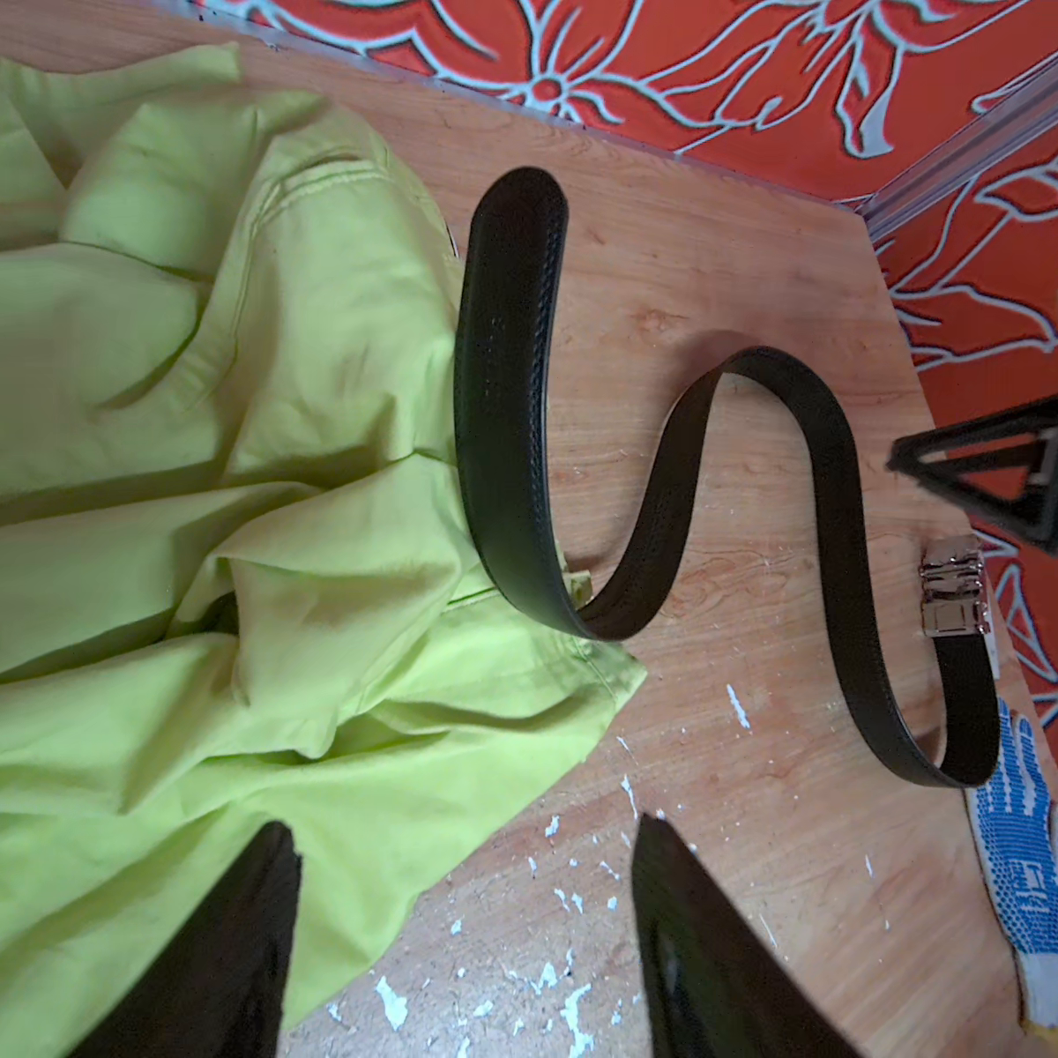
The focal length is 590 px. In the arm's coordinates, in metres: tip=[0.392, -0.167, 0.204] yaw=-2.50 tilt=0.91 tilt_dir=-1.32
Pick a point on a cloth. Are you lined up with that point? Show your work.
Cloth: pixel (51, 597)
Going straight down, the gripper lands at: (280, 791)
Offset right in the image: about -0.077 m
Offset up in the image: about 0.052 m
Image right, in the arm's axes = (cos(yaw), sin(yaw)) = (cos(-2.50), sin(-2.50)) = (-0.801, -0.598)
Image up, in the arm's axes = (-sin(yaw), cos(yaw)) = (0.598, -0.801)
Move = offset right * image right + offset up * image up = -0.077 * (-0.801, -0.598) + 0.052 * (0.598, -0.801) = (0.093, 0.004) m
Goal = tip + move = (0.392, -0.167) + (0.093, 0.004) = (0.485, -0.163) m
Distance to move = sqrt(0.093^2 + 0.004^2) = 0.093 m
Lined up (within 0.02 m)? 0.093 >= 0.02, so no
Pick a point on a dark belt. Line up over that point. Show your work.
Dark belt: pixel (515, 251)
Going straight down, the gripper lands at: (280, 791)
Offset right in the image: about 0.030 m
Offset up in the image: about 0.141 m
Image right, in the arm's axes = (cos(yaw), sin(yaw)) = (cos(-2.50), sin(-2.50)) = (-0.801, -0.598)
Image up, in the arm's axes = (-sin(yaw), cos(yaw)) = (0.598, -0.801)
Move = offset right * image right + offset up * image up = 0.030 * (-0.801, -0.598) + 0.141 * (0.598, -0.801) = (0.060, -0.131) m
Goal = tip + move = (0.392, -0.167) + (0.060, -0.131) = (0.452, -0.298) m
Distance to move = sqrt(0.060^2 + (-0.131)^2) = 0.144 m
Lined up before moving (within 0.02 m)? 0.144 >= 0.02, so no
